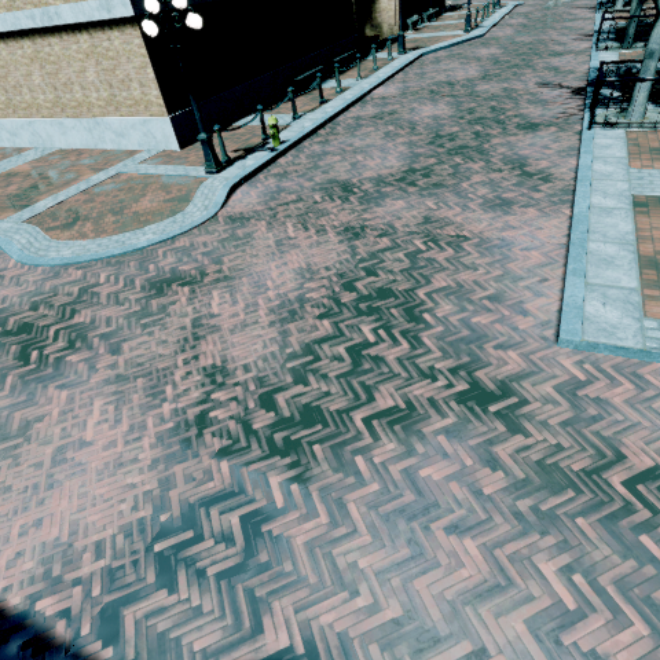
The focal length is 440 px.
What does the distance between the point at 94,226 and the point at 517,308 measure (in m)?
8.93

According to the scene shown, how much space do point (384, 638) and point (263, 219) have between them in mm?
7898

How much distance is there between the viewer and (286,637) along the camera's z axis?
3109 millimetres

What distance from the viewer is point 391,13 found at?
28.2 m

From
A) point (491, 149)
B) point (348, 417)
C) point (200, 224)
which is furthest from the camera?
point (491, 149)

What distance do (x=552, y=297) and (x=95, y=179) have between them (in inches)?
464

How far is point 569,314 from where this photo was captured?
17.7 feet

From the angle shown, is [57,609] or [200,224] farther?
[200,224]

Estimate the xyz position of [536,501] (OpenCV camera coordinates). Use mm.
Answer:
(1824, 1511, 3686)

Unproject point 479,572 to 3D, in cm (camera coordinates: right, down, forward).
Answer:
(118, 192, 328)

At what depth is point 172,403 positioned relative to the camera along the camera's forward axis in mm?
5295

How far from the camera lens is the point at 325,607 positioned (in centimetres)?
324

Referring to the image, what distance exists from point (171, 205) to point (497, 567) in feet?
32.3

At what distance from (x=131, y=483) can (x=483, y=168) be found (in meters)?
9.29

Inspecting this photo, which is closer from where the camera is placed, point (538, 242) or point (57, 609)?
point (57, 609)

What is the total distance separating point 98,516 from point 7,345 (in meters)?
3.97

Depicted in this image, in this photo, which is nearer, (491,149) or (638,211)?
(638,211)

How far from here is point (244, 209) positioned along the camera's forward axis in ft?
32.2

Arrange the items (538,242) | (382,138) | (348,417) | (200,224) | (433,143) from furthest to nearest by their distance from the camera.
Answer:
(382,138), (433,143), (200,224), (538,242), (348,417)

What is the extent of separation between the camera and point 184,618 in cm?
332

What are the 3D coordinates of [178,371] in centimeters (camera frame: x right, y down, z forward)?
(-196, 56, 575)

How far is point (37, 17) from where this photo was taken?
13056 mm

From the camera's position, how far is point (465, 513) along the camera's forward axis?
369 centimetres
